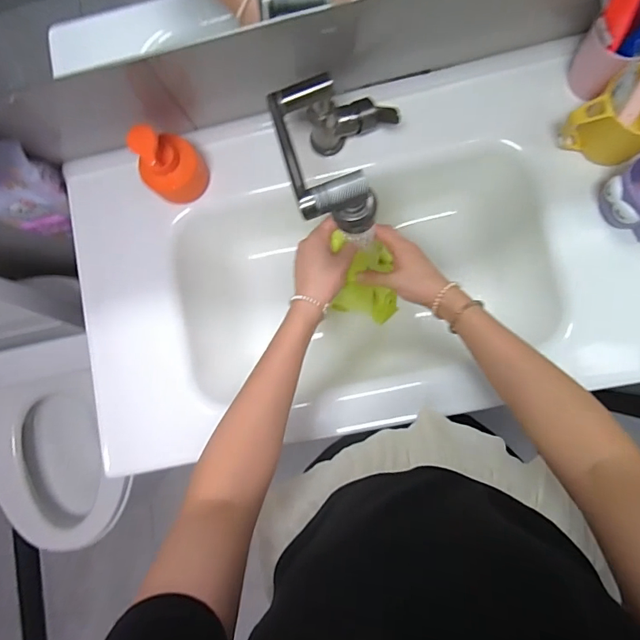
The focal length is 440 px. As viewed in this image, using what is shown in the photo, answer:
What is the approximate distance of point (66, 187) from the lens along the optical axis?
0.68 meters

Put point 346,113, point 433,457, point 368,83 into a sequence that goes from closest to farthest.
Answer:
point 433,457, point 346,113, point 368,83

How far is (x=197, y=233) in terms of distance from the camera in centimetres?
67.1

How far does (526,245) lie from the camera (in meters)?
0.66

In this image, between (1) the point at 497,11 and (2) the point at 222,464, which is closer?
(2) the point at 222,464

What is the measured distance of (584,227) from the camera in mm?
674

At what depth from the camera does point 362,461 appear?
46.9 cm

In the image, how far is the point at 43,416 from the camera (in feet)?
3.94

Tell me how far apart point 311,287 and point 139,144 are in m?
0.28

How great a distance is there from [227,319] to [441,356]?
0.34 m

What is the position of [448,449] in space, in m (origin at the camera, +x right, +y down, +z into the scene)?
(0.135, 0.135, 0.466)

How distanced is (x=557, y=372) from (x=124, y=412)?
22.99 inches

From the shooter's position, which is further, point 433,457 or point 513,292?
point 513,292

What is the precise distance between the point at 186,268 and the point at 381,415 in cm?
36.1

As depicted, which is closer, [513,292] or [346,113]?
[346,113]

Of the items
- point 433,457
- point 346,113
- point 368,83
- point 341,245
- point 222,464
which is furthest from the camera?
point 368,83

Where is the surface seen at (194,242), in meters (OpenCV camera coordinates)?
(-0.191, -0.119, 0.672)

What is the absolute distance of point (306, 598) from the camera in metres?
0.38

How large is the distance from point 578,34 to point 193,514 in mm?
733

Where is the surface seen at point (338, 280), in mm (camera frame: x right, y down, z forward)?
(21, -45, 496)

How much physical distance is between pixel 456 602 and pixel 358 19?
2.232 ft

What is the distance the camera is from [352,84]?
64.4cm

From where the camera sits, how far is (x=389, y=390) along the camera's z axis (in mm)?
642
